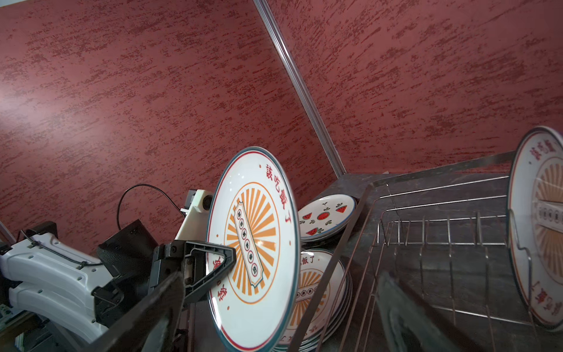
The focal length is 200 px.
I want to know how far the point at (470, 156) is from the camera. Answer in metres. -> 0.474 m
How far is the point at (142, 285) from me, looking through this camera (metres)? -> 0.292 m
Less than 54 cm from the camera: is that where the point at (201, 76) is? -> Nope
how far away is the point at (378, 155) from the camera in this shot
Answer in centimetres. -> 70.2 cm
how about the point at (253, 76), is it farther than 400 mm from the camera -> Yep
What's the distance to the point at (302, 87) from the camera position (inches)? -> 33.0 in
